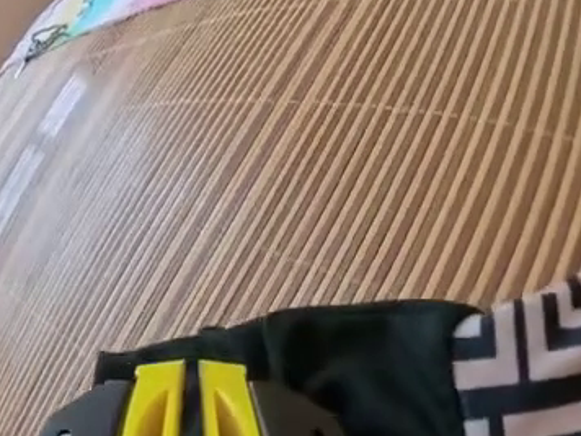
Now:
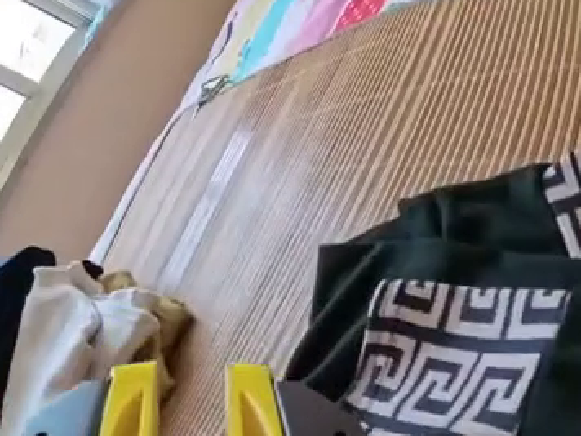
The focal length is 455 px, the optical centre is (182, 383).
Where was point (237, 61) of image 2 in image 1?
[80, 8]
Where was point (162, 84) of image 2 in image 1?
[4, 23]
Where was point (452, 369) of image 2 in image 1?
out of view
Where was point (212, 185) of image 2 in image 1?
[17, 177]
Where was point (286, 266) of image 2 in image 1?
[77, 344]
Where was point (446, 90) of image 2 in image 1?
[336, 109]
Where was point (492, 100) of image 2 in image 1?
[409, 146]
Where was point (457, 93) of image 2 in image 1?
[353, 119]
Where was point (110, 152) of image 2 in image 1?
out of view
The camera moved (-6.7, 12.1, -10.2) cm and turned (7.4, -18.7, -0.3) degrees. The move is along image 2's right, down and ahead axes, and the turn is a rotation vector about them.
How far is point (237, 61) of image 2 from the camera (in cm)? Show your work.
In image 1: (80, 8)
Lens distortion: too large to triangulate
Depth ≈ 78.8 cm
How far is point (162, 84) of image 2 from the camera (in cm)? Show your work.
In image 1: (4, 23)
Lens distortion: too large to triangulate
Depth ≈ 136.1 cm
